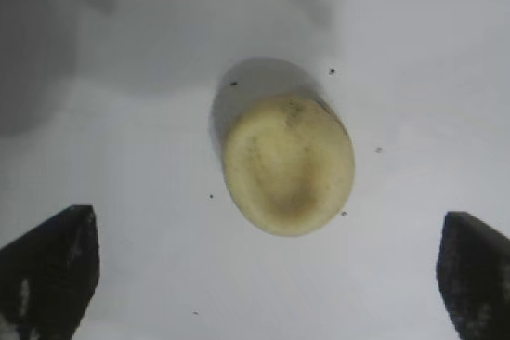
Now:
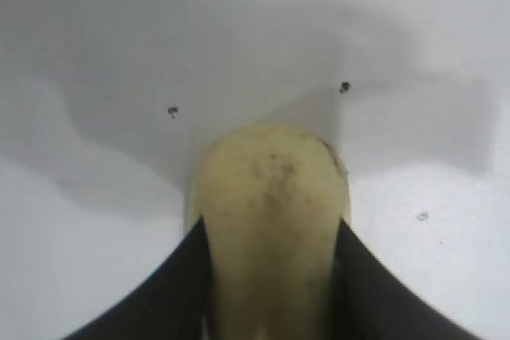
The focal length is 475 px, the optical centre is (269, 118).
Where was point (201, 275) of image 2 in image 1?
on the gripper
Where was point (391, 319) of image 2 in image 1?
on the gripper
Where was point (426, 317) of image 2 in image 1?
on the gripper
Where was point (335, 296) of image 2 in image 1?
on the gripper
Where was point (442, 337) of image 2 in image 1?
on the gripper
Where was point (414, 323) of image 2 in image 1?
on the gripper
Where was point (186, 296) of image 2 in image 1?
on the gripper
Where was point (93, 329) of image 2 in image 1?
on the gripper
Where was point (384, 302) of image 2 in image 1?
on the gripper
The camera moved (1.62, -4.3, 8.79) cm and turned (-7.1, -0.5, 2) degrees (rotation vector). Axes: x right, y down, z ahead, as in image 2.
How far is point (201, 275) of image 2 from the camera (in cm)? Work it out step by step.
Same point in image 1: it moves with the camera, so can't triangulate
Depth ≈ 8.7 cm
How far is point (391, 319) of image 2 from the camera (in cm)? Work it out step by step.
Same point in image 1: it moves with the camera, so can't triangulate
Depth ≈ 7.3 cm
